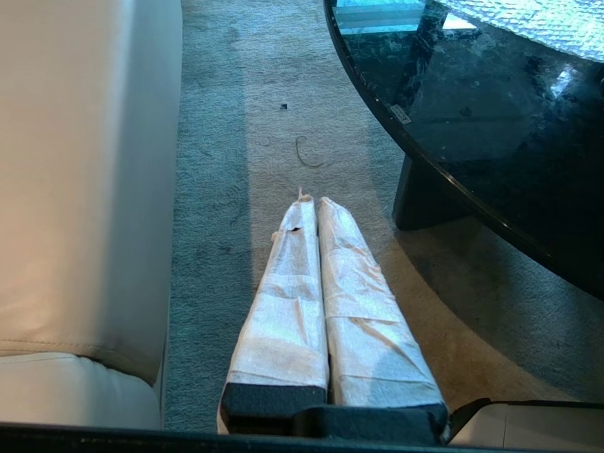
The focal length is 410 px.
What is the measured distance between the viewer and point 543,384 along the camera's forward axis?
0.753 meters

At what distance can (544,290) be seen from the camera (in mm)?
840

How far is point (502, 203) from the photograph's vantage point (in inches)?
14.88

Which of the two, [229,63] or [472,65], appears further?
[229,63]

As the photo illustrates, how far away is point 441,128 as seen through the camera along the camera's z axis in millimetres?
416

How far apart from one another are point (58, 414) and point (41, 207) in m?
0.179

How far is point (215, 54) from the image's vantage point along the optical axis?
3.717 ft

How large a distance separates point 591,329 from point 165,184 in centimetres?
83.4

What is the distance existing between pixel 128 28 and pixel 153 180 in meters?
0.185

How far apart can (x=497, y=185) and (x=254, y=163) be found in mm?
646

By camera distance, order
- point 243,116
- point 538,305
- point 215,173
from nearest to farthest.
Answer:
point 538,305, point 215,173, point 243,116

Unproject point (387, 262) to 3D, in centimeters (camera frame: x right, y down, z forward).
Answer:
(17.3, 7.3, 84.4)

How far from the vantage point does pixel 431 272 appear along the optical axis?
0.842m

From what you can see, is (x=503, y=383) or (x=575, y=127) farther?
(x=503, y=383)

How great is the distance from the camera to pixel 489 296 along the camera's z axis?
2.704ft

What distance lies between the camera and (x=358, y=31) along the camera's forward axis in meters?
0.482

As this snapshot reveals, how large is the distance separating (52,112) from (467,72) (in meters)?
0.438

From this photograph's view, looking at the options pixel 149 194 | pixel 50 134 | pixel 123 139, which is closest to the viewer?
pixel 50 134

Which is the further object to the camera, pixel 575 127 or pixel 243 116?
pixel 243 116

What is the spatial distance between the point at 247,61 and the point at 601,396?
3.574 ft

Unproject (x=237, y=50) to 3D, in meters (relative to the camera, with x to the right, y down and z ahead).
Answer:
(-0.184, -0.498, 1.146)

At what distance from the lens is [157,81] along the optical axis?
0.586 meters

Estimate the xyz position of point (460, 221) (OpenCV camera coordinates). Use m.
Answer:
(0.339, -0.011, 0.900)
